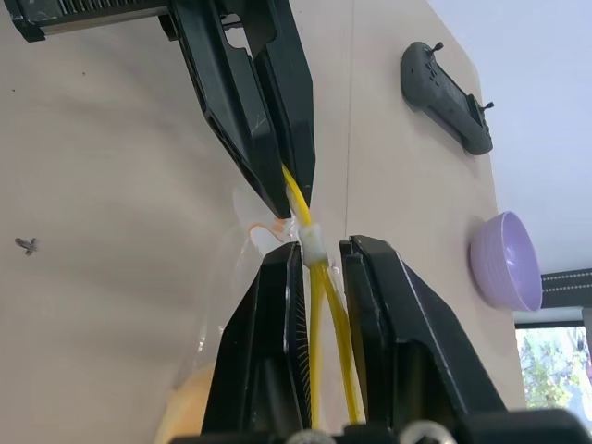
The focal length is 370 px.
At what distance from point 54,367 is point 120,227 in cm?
6.5

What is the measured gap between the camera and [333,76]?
1.134 ft

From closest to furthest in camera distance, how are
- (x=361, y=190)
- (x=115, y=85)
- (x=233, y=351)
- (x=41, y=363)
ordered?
(x=233, y=351) < (x=41, y=363) < (x=115, y=85) < (x=361, y=190)

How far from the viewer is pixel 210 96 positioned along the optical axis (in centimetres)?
9.7

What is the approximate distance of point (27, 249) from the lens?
14.7 cm

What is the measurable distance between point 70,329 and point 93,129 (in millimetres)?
95

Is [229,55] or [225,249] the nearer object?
[229,55]

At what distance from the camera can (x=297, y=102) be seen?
0.108m

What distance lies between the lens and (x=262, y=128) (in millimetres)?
102

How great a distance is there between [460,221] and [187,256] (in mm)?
372

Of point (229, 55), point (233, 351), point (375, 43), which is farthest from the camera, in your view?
point (375, 43)

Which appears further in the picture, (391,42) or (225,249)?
(391,42)

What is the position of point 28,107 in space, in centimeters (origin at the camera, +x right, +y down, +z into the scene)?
(-11.9, -5.1, 16.2)

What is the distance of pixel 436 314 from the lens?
6.4 centimetres

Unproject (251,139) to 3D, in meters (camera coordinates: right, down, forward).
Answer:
(-0.011, -0.023, 0.101)

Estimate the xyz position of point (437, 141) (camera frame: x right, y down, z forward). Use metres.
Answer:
(0.189, -0.105, 0.476)

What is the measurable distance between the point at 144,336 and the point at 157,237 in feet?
0.159

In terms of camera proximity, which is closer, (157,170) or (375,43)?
(157,170)

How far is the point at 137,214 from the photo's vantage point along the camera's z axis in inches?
7.17

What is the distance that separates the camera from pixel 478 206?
510 millimetres

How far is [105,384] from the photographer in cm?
15.2

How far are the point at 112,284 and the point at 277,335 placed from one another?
0.426ft
